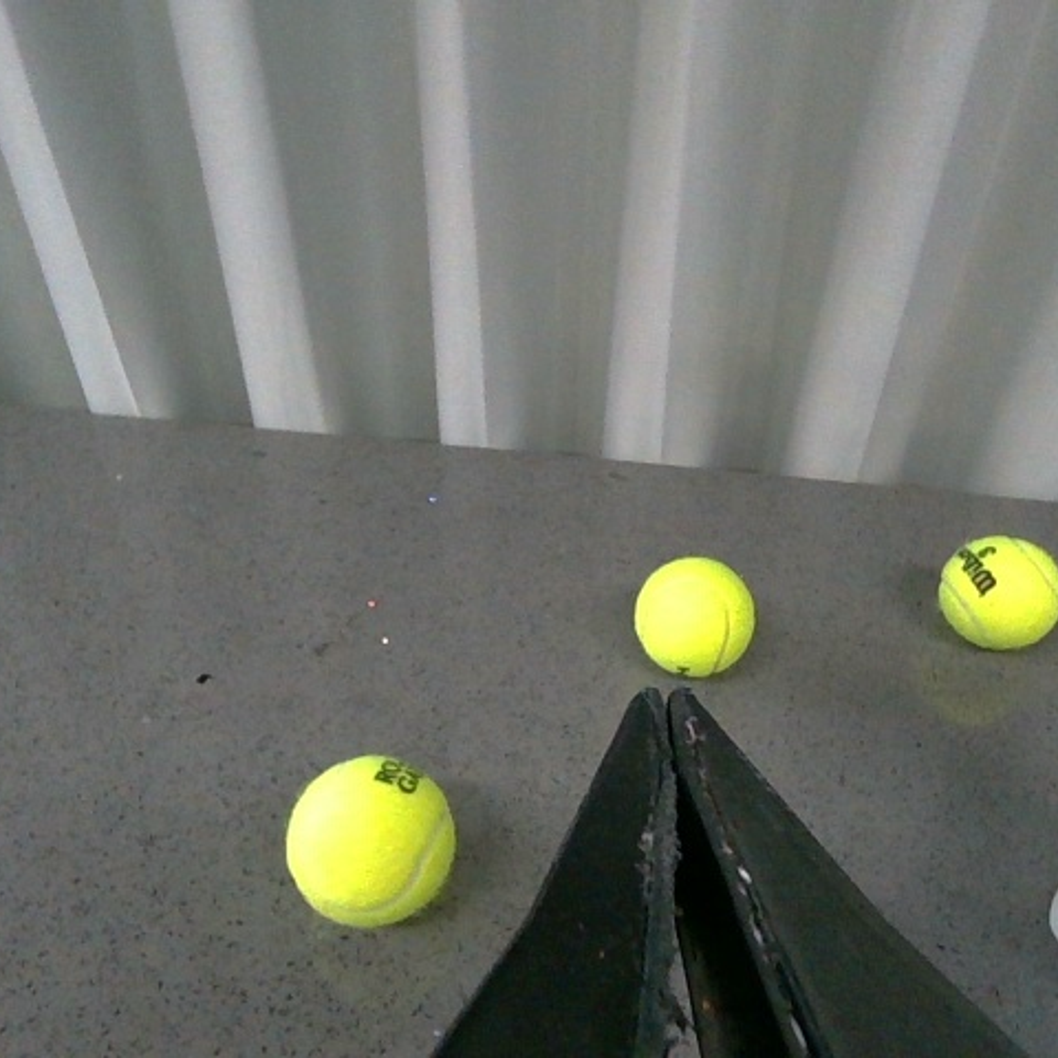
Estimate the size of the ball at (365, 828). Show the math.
Physical span ≈ 6.6 cm
Edges: (343, 761), (397, 922)
Apparent span = √((397 - 343)² + (922 - 761)²) = 170 px
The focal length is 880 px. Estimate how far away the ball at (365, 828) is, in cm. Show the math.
Distance from the camera = focal length · physical span / apparent span = 880 · 6.6 / 170 = 34.2 cm
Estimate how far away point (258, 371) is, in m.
0.687
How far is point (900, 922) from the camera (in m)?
0.379
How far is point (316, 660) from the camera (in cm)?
49.5
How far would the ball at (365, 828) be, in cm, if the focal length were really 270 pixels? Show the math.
Distance from the camera = focal length · physical span / apparent span = 270 · 6.6 / 170 = 10.5 cm
